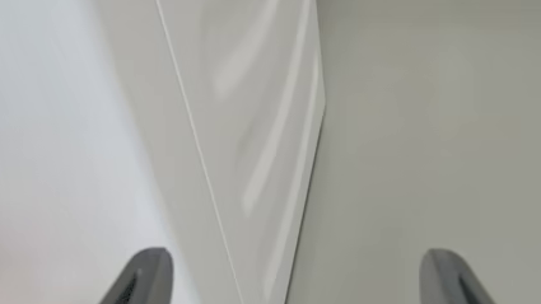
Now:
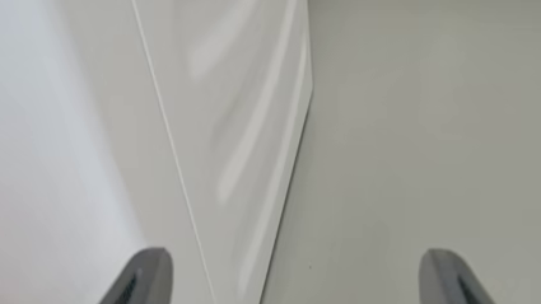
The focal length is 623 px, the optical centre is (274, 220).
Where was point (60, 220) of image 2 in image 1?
[103, 232]
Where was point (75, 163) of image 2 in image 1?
[119, 178]
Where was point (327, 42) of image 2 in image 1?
[338, 57]
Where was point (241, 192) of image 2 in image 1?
[264, 203]
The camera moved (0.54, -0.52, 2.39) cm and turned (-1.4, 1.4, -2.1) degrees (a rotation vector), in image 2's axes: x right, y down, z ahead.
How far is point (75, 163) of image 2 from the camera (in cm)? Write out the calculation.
In image 1: (119, 178)
Lens distortion: small
Without the rotation = (119, 178) rotated by (1.4, -1.4, 2.1) degrees = (104, 156)
Disparity in x = 104 − 75 = 29 px
Pixels from centre = 104 − 274 = -170 px
Depth = (focal length × move right − pixels from centre × move ahead) / disparity = (623 × 0.54 − (-170) × 2.39) / 29 = (336.42 − (-406.3)) / 29 = 742.72 / 29 = 25.6 cm
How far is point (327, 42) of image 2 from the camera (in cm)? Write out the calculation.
In image 1: (338, 57)
Lens distortion: small
Without the rotation = (338, 57) rotated by (1.4, -1.4, 2.1) degrees = (329, 43)
Disparity in x = 329 − 327 = 2 px, too small to triangulate
Depth by eye ≈ 87.3 cm
